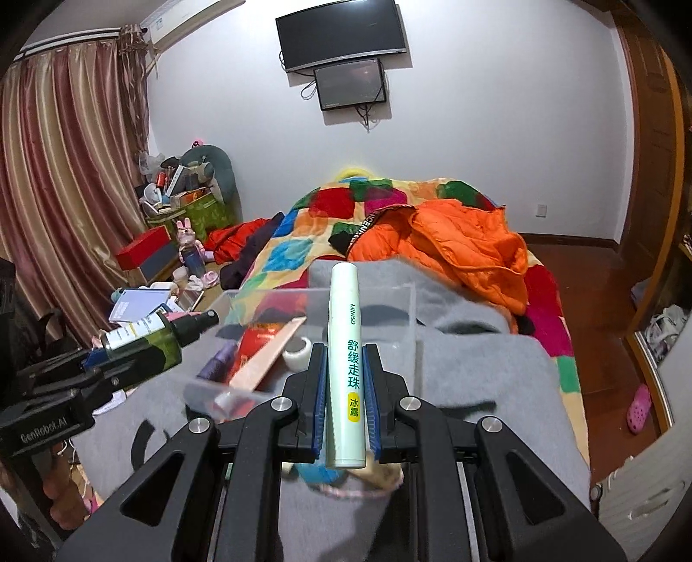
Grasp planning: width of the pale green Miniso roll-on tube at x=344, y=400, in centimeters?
1.4 centimeters

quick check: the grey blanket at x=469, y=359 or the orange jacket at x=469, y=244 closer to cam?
the grey blanket

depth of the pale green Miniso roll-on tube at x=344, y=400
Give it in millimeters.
96 millimeters

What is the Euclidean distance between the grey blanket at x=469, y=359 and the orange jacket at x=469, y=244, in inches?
10.5 inches

